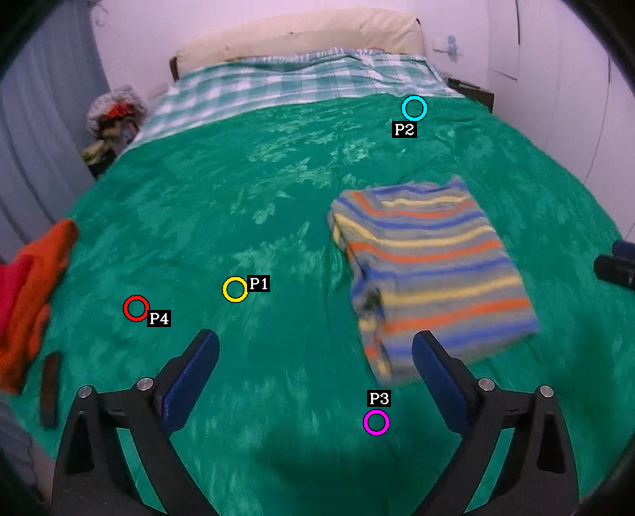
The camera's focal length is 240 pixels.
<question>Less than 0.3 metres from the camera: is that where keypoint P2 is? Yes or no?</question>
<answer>no</answer>
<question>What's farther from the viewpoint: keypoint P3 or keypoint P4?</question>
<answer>keypoint P4</answer>
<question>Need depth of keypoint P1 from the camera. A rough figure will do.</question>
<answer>0.27 metres</answer>
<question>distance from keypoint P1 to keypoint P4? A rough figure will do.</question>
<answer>0.16 metres</answer>
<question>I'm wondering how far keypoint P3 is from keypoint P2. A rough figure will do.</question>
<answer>0.85 metres</answer>
